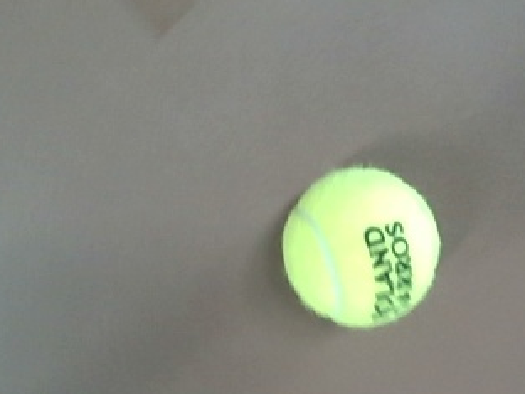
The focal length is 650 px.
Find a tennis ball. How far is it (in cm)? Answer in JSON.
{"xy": [362, 233], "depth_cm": 25.9}
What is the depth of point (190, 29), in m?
0.282
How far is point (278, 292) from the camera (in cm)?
32.0
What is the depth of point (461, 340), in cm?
34.2
